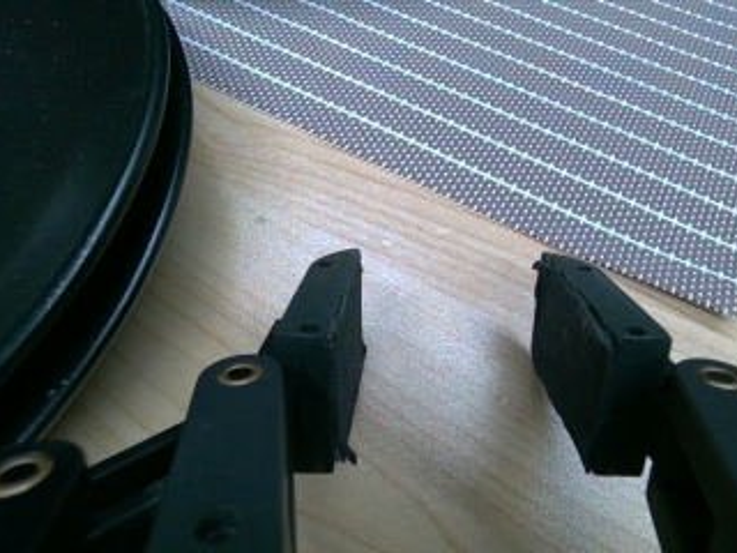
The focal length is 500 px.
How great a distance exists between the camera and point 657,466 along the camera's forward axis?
66mm

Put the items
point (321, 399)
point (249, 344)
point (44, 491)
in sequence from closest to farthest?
point (44, 491), point (321, 399), point (249, 344)

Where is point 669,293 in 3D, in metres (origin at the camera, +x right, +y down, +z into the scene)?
(0.074, 0.004, 0.117)

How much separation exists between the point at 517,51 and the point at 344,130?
0.068 metres

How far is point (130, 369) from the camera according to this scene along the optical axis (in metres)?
0.110

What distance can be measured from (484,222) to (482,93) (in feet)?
0.163

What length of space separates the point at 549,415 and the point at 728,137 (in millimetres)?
110

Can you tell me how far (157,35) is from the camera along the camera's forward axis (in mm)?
107

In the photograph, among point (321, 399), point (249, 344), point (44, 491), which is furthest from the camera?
point (249, 344)

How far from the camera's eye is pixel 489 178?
13.5 cm

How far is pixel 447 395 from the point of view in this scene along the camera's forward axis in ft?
0.347

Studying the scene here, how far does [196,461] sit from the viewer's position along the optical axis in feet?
0.175

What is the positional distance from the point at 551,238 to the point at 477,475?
6.2 cm

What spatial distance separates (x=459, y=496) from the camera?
0.096 metres

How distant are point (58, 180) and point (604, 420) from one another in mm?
109

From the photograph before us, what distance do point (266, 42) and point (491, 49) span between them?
0.074 meters

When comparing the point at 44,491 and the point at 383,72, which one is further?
the point at 383,72

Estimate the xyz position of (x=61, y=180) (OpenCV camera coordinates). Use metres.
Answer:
(-0.060, -0.019, 0.104)

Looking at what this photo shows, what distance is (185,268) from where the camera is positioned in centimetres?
12.3

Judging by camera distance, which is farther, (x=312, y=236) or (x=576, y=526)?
(x=312, y=236)

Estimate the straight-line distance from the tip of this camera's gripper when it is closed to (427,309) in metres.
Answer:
0.006

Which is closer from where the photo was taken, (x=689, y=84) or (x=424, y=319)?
(x=424, y=319)

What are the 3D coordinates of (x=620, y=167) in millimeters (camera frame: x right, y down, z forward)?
(72, -31, 137)

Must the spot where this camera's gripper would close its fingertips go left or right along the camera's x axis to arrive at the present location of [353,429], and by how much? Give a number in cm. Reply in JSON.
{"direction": "left", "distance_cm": 2.1}

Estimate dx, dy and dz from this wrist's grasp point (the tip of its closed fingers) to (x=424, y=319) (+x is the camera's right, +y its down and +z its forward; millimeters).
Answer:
(-5, 3, 4)

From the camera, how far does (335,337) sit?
0.070 metres

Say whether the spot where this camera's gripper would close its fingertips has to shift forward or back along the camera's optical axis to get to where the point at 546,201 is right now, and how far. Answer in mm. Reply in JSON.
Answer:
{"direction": "forward", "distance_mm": 20}
